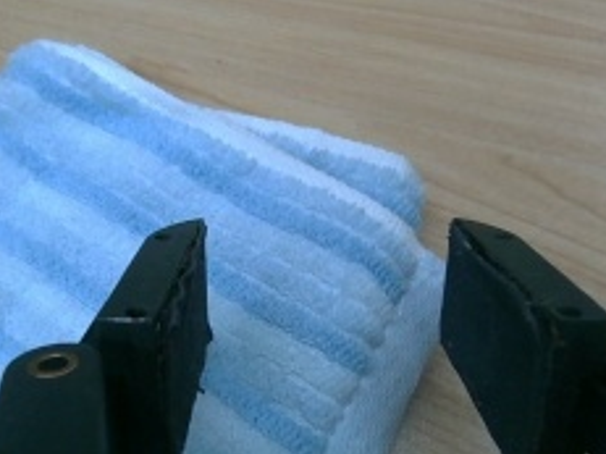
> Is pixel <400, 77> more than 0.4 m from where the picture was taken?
no
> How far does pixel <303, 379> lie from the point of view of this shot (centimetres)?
10 cm
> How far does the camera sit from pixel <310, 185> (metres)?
0.12 m
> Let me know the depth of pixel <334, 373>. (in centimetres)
10 cm
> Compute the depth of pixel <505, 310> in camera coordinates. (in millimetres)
79 mm
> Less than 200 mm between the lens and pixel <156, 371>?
yes
